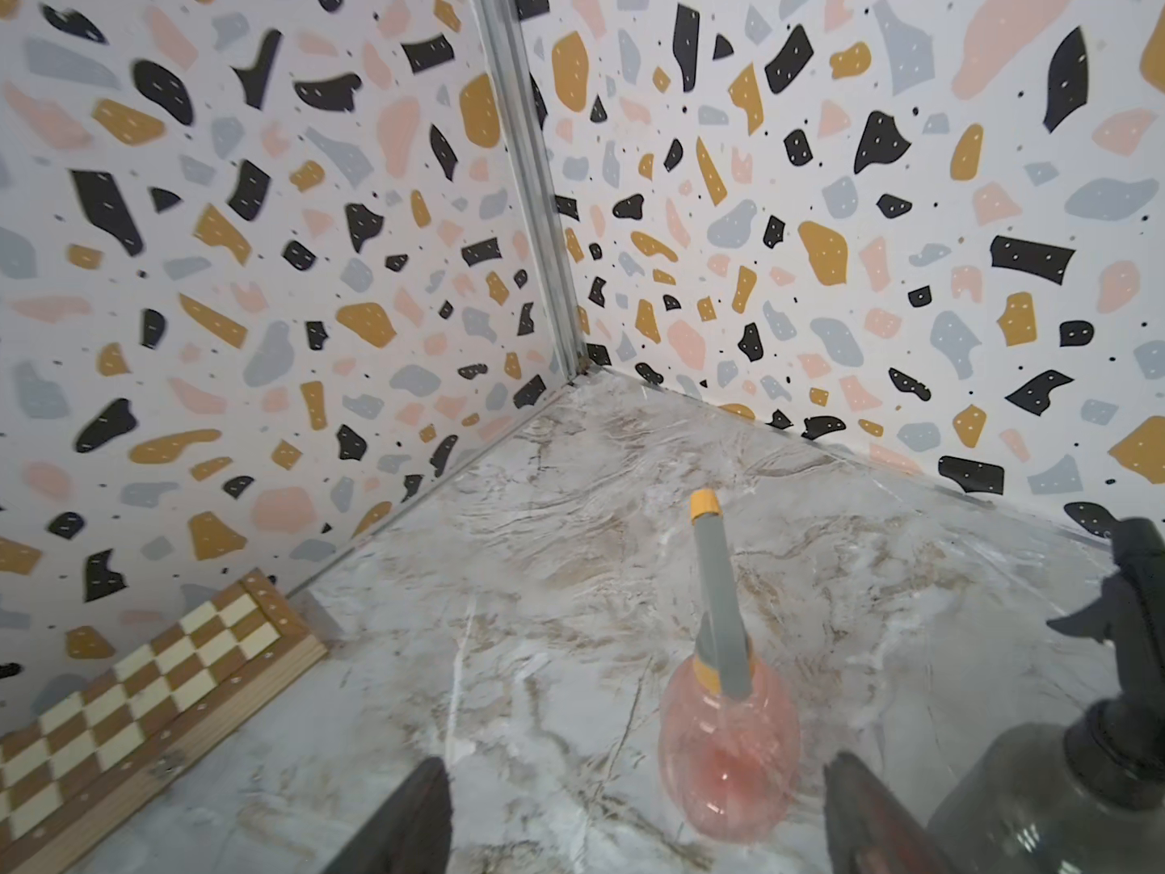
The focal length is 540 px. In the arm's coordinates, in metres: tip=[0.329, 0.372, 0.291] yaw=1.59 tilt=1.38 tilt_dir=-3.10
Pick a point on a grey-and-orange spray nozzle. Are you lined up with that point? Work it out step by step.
Grey-and-orange spray nozzle: pixel (723, 653)
Going straight down, the gripper lands: below the picture
Offset right in the picture: about 0.021 m
Offset up in the picture: about 0.101 m
Picture right, in the arm's axes = (cos(yaw), sin(yaw)) = (cos(1.59), sin(1.59)) = (-0.019, 1.000)
Picture up, in the arm's axes = (-sin(yaw), cos(yaw)) = (-1.000, -0.019)
Move = offset right * picture right + offset up * picture up = 0.021 * (-0.019, 1.000) + 0.101 * (-1.000, -0.019) = (-0.101, 0.019) m
Target = tip + move = (0.329, 0.372) + (-0.101, 0.019) = (0.228, 0.391) m
Length of the move = sqrt((-0.101)^2 + 0.019^2) = 0.103 m
Lined up (within 0.02 m)? 0.103 >= 0.02, so no
